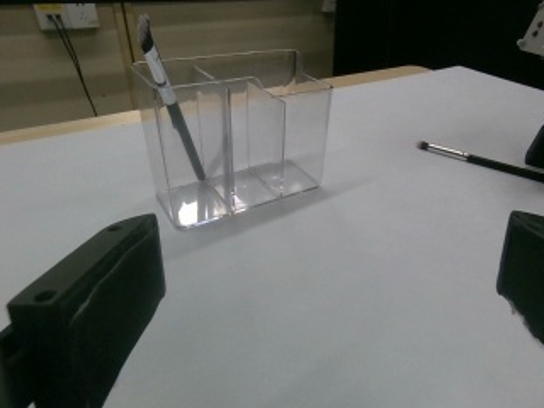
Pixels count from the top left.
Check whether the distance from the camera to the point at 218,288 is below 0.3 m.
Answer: yes
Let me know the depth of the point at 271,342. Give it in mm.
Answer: 191 mm
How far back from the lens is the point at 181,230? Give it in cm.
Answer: 26.4 cm
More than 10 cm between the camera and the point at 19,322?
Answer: no
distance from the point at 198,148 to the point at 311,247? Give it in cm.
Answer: 9.9 cm
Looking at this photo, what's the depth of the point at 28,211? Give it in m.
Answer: 0.281 m
